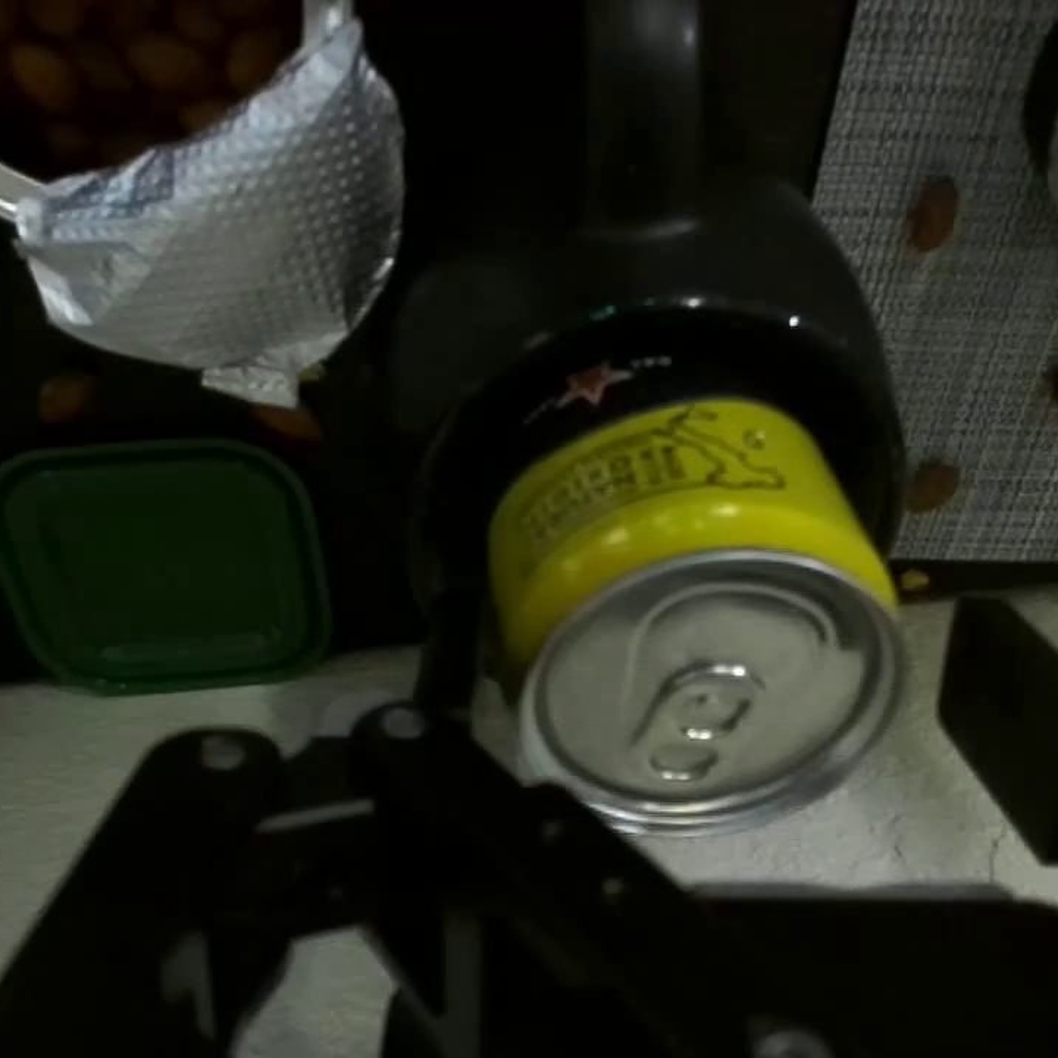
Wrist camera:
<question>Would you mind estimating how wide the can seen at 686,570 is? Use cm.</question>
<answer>The span of the can seen at 686,570 from edge to edge is 5.3 cm.</answer>
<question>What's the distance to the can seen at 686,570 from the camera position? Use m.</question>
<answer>Relative to the camera, the can seen at 686,570 sits at a depth of 0.134 m.</answer>
